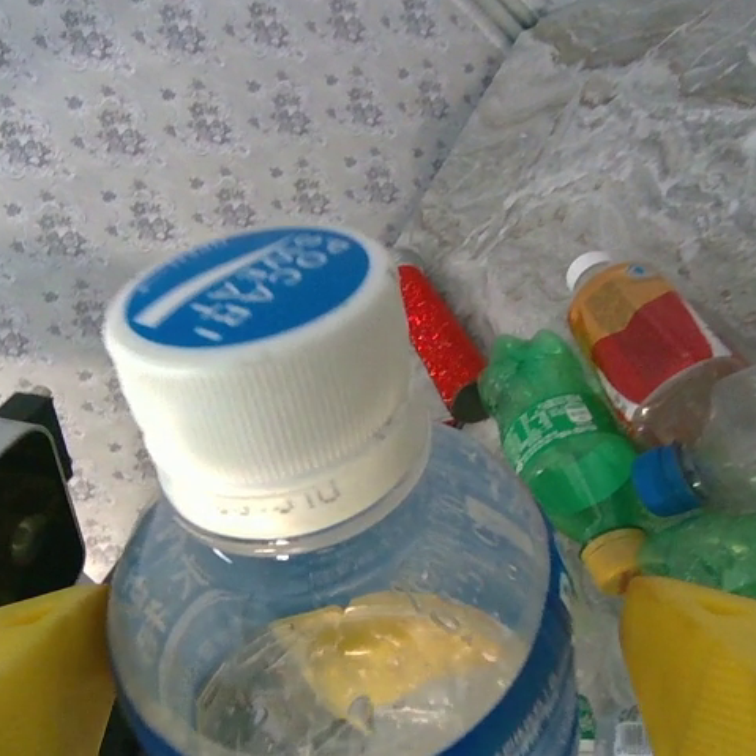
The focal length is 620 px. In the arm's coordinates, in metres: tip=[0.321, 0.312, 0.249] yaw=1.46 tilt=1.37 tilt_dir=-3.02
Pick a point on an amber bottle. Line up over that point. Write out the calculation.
Amber bottle: at (641, 338)
Going straight down, the gripper lands at: (373, 611)
Gap right in the picture ≈ 0.015 m
Gap up in the picture ≈ 0.179 m
Picture right, in the arm's axes = (cos(yaw), sin(yaw)) = (cos(1.46), sin(1.46)) = (0.111, 0.994)
Picture up, in the arm's axes = (-sin(yaw), cos(yaw)) = (-0.994, 0.111)
Move = gap right × picture right + gap up × picture up = 0.015 × (0.111, 0.994) + 0.179 × (-0.994, 0.111) = (-0.176, 0.035) m
New position = tip + move = (0.321, 0.312) + (-0.176, 0.035) = (0.145, 0.347) m
Length of the move = √((-0.176)² + 0.035²) = 0.179 m
Lined up to begin with (within 0.02 m)? 0.179 ≥ 0.02, so no
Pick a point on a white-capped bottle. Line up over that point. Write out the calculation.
White-capped bottle: at (318, 535)
Going straight down, the gripper lands at: (373, 611)
Gap right in the picture ≈ 0.013 m, ignoring height (the point only appears left of the landing spot because of the viewpoint)
Gap up in the picture ≈ -0.003 m
Picture right, in the arm's axes = (cos(yaw), sin(yaw)) = (cos(1.46), sin(1.46)) = (0.111, 0.994)
Picture up, in the arm's axes = (-sin(yaw), cos(yaw)) = (-0.994, 0.111)
Move = gap right × picture right + gap up × picture up = 0.013 × (0.111, 0.994) + (-0.003) × (-0.994, 0.111) = (0.004, 0.013) m
New position = tip + move = (0.321, 0.312) + (0.004, 0.013) = (0.325, 0.325) m
Length of the move = √(0.004² + 0.013²) = 0.014 m
Lined up to begin with (within 0.02 m)? 0.014 < 0.02, so yes
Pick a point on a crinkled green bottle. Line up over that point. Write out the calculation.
Crinkled green bottle: at (554, 441)
Going straight down, the gripper lands at: (373, 611)
Gap right in the picture ≈ -0.043 m, ignoring height (the point only appears right of the landing spot because of the viewpoint)
Gap up in the picture ≈ 0.155 m
Picture right, in the arm's axes = (cos(yaw), sin(yaw)) = (cos(1.46), sin(1.46)) = (0.111, 0.994)
Picture up, in the arm's axes = (-sin(yaw), cos(yaw)) = (-0.994, 0.111)
Move = gap right × picture right + gap up × picture up = -0.043 × (0.111, 0.994) + 0.155 × (-0.994, 0.111) = (-0.159, -0.026) m
New position = tip + move = (0.321, 0.312) + (-0.159, -0.026) = (0.162, 0.286) m
Length of the move = √((-0.159)² + (-0.026)²) = 0.161 m
Lined up to begin with (within 0.02 m)? 0.161 ≥ 0.02, so no
